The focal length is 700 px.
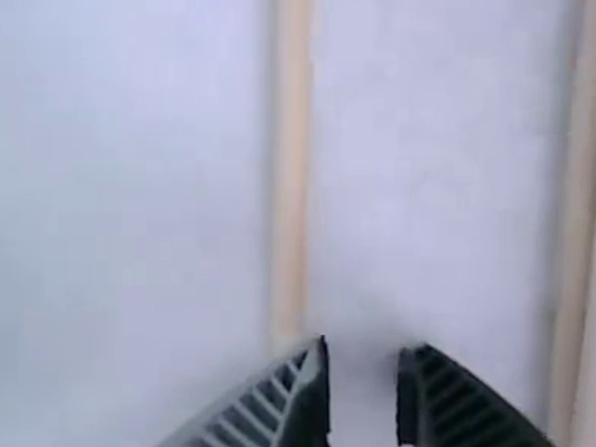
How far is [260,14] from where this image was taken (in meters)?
0.11

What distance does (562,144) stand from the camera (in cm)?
11.2

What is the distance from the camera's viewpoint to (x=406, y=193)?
4.62 inches

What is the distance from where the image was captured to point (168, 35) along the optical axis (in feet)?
0.38

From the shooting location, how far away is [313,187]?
11.9 centimetres

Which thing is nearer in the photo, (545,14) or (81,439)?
(545,14)

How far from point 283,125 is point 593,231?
0.06 meters

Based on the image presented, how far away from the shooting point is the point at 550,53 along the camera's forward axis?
0.11m

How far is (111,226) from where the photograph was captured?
0.13m

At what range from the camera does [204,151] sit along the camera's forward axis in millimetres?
120

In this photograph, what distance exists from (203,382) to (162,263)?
0.02 m

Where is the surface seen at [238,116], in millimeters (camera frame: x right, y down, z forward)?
(-10, -18, 118)

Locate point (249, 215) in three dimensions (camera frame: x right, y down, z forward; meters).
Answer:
(-0.008, -0.001, 0.122)

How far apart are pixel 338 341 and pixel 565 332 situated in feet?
0.13

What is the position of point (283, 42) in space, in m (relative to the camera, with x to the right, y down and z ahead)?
(-0.002, -0.029, 0.114)

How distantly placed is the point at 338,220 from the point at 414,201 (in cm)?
1.3

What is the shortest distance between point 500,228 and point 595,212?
1.6 centimetres

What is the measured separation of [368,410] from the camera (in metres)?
0.13

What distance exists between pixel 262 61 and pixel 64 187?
0.133 ft
